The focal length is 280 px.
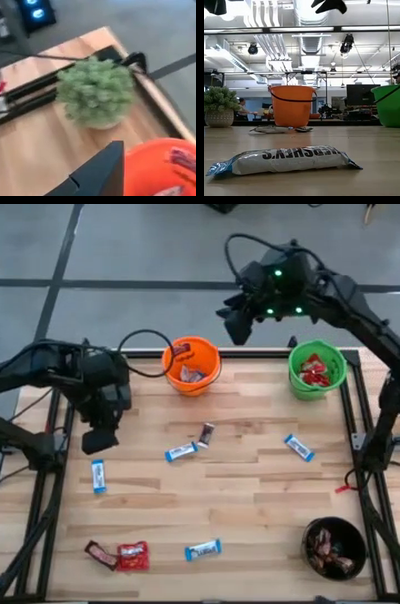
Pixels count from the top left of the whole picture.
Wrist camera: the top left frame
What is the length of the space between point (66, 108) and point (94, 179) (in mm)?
507

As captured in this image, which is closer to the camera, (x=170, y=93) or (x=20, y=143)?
(x=20, y=143)

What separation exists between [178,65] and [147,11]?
0.714 meters

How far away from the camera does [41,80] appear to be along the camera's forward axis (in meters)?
0.745

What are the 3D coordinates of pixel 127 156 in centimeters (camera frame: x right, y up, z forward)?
(4.6, -8.8, 41.9)

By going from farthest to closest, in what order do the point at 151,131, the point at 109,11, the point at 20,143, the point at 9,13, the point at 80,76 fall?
the point at 109,11
the point at 9,13
the point at 20,143
the point at 151,131
the point at 80,76

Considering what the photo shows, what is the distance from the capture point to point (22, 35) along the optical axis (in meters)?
1.827

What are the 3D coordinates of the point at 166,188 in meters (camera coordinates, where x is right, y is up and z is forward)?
(0.120, -0.158, 0.473)

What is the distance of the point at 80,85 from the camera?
20.96 inches

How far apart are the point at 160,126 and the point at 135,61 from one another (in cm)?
19.2

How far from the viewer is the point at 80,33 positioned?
7.641ft

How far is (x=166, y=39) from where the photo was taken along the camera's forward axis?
2.070 m

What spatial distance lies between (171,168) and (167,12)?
2.060 m

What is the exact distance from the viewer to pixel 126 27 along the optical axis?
2269mm

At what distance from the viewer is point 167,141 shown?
1.379 ft

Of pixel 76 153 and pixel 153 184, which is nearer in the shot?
pixel 153 184

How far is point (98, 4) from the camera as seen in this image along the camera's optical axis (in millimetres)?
2555
